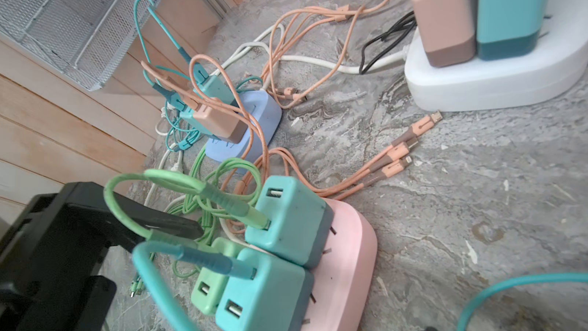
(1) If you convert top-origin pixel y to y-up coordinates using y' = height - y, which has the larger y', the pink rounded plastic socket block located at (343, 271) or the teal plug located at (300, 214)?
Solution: the teal plug
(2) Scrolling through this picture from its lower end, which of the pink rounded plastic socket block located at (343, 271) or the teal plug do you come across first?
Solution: the pink rounded plastic socket block
